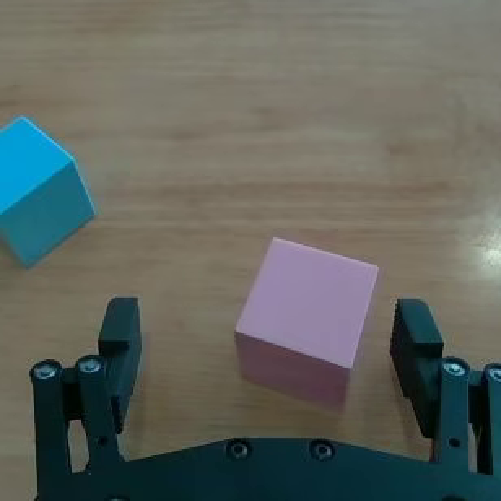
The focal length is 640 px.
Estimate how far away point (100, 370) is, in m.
0.146
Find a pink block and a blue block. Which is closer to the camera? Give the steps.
Pink block: pixel (301, 324), depth: about 15.8 cm
Blue block: pixel (26, 186), depth: about 19.6 cm
Comparison: 15.8 < 19.6
Answer: pink block
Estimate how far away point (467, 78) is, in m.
0.254
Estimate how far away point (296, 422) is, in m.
0.173
